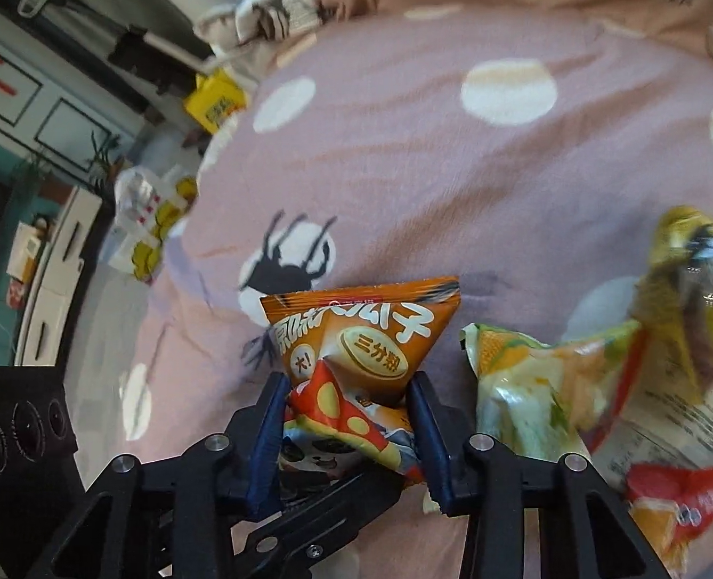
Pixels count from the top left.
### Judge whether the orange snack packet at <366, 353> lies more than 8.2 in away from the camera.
No.

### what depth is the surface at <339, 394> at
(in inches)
4 in.

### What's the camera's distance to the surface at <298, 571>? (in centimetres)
6 cm.

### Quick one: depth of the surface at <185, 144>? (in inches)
50 in.

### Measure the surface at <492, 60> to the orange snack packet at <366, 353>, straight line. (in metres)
0.23 m.

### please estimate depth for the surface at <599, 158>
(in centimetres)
13 cm.

